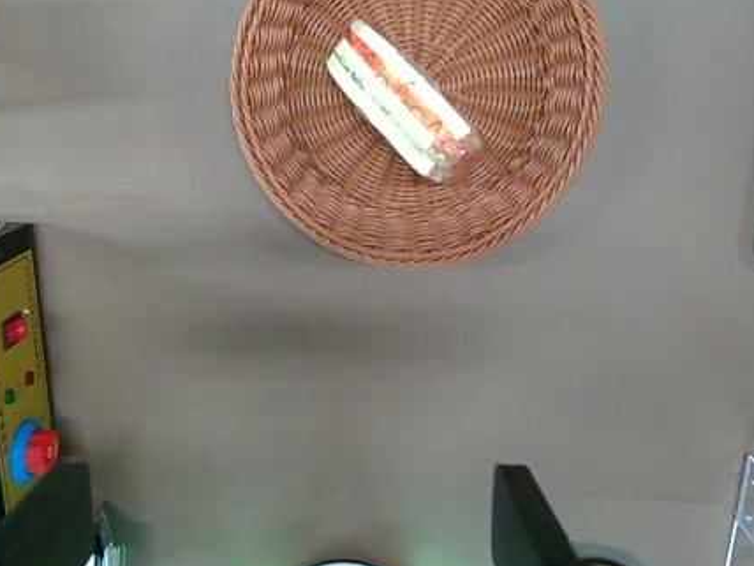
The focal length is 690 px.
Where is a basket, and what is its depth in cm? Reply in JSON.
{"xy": [309, 36], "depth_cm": 57.2}
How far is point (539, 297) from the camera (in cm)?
63.9
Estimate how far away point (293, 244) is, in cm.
63.6
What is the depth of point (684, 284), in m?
0.63
